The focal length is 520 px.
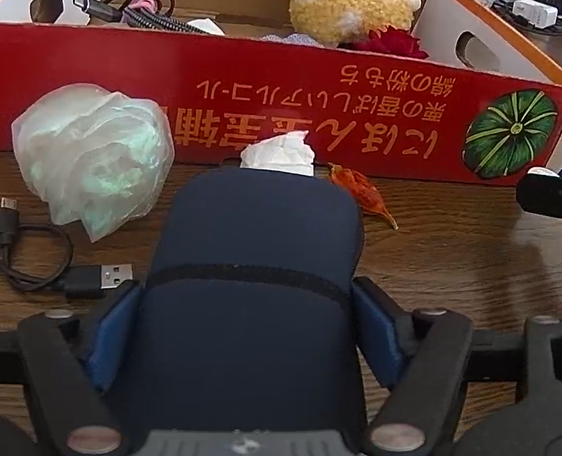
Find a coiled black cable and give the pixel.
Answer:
(37, 251)

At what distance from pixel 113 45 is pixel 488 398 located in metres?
0.208

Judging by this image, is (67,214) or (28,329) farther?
(67,214)

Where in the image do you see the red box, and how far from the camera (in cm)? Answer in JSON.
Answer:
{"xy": [181, 106], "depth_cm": 22.9}

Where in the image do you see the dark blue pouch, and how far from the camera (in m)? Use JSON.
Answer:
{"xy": [258, 272], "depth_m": 0.132}

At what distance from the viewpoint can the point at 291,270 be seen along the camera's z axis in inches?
5.27

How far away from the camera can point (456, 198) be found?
0.904 ft

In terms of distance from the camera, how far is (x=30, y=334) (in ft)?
0.288

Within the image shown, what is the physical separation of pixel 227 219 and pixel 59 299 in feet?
0.267

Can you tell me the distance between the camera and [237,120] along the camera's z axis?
238 millimetres

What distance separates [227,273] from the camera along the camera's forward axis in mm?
131

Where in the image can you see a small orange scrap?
(362,193)

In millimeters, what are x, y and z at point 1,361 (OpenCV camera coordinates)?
(-53, 27, 88)

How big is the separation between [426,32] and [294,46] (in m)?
0.267

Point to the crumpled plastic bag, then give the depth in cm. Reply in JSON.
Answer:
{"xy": [91, 161], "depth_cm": 17.6}

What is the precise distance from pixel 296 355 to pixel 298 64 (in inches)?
5.67

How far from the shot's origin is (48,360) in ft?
0.263

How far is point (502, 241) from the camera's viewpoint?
0.253 meters

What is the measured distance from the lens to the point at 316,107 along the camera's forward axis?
0.238 meters

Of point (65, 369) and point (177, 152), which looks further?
point (177, 152)

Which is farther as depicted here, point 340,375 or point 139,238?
point 139,238

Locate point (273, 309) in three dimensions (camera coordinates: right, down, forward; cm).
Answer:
(-0.2, 2.0, 12.4)
